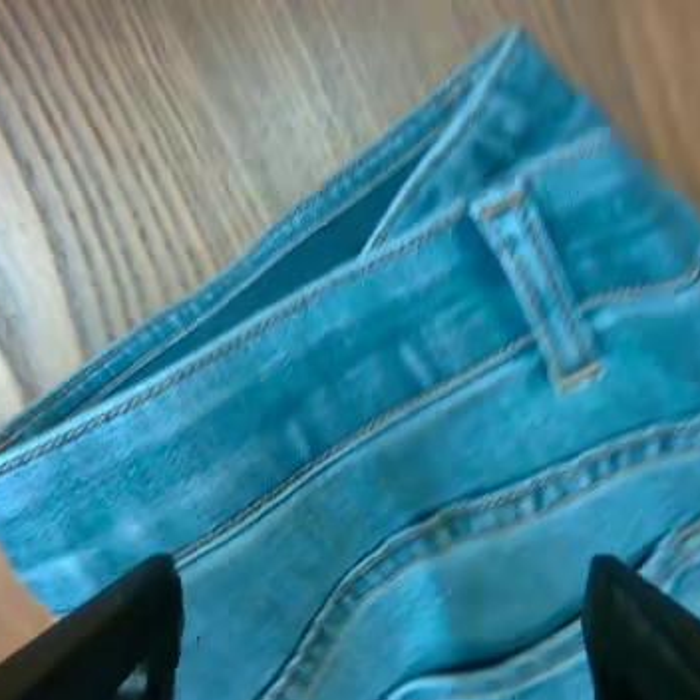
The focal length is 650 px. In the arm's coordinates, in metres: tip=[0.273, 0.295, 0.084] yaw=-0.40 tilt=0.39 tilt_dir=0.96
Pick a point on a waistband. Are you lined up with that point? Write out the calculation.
Waistband: pixel (309, 378)
Going straight down, the gripper lands at: (357, 447)
Gap right in the image ≈ -0.014 m
Gap up in the image ≈ 0.021 m
Image right, in the arm's axes = (cos(yaw), sin(yaw)) = (cos(-0.40), sin(-0.40)) = (0.921, -0.389)
Image up, in the arm's axes = (-sin(yaw), cos(yaw)) = (0.389, 0.921)
Move = gap right × image right + gap up × image up = -0.014 × (0.921, -0.389) + 0.021 × (0.389, 0.921) = (-0.005, 0.025) m
New position = tip + move = (0.273, 0.295) + (-0.005, 0.025) = (0.268, 0.320) m
Length of the move = √((-0.005)² + 0.025²) = 0.025 m
Lined up (within 0.02 m)? 0.025 ≥ 0.02, so no
